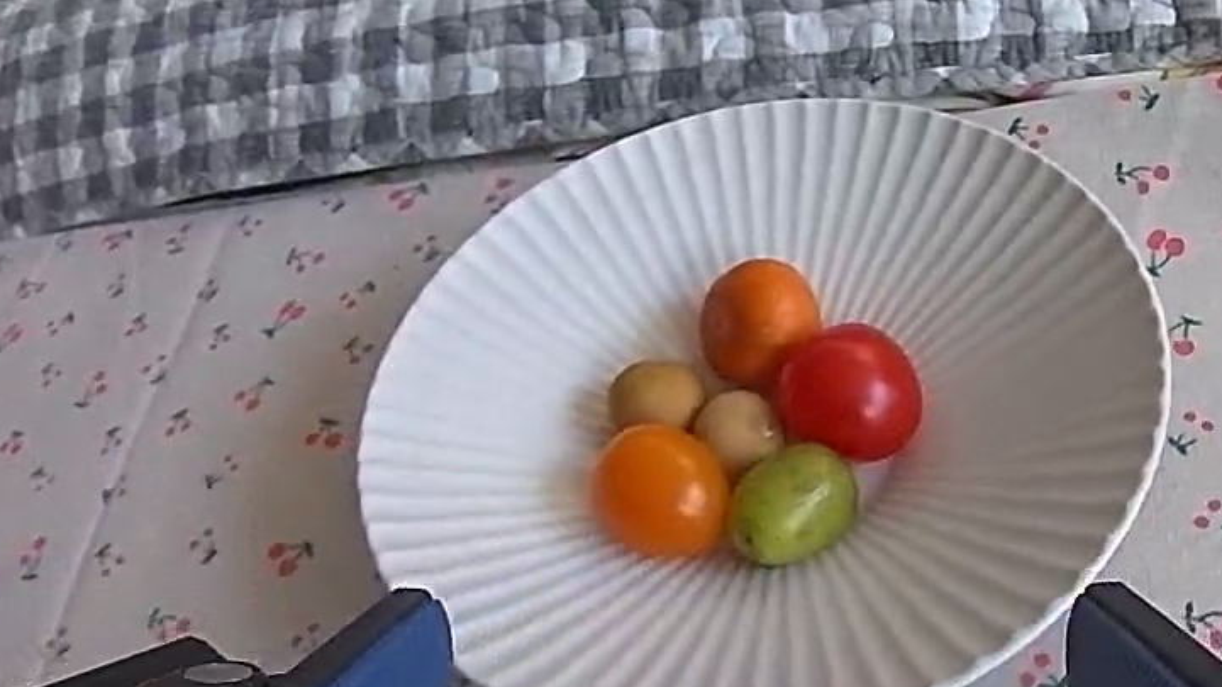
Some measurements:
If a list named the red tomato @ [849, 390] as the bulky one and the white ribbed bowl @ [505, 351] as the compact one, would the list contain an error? yes
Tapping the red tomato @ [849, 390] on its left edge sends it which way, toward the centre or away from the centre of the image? away from the centre
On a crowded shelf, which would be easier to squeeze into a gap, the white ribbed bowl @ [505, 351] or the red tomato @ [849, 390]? the red tomato
